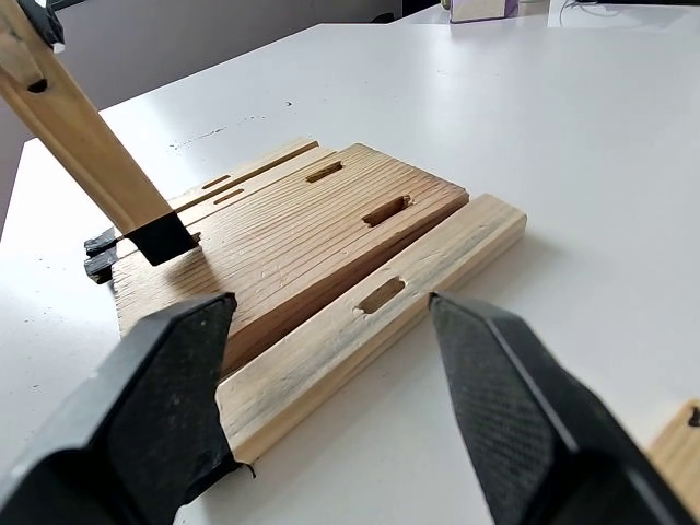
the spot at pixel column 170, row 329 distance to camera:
71 mm.
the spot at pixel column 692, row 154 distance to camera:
229 mm.
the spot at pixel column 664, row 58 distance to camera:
335 mm.
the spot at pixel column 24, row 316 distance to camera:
266 mm.
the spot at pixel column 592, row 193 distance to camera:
224 mm.
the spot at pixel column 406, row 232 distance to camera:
199 mm.
